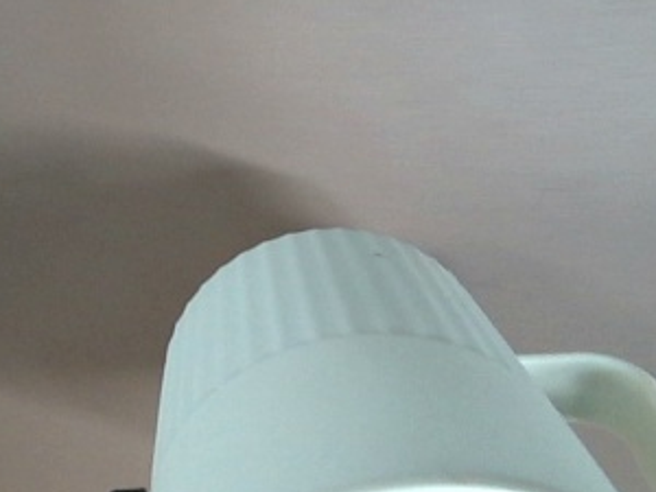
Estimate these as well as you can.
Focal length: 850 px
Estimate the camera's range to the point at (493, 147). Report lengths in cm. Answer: About 26.3 cm from the camera.
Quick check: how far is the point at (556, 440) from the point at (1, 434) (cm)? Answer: Around 20.4 cm, point to point.
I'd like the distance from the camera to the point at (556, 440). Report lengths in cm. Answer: 13.3 cm or so.
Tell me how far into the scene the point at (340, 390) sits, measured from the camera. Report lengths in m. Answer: It's roughly 0.130 m from the lens.
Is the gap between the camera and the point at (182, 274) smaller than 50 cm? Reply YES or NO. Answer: YES
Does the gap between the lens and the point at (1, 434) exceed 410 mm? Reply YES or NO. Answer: NO
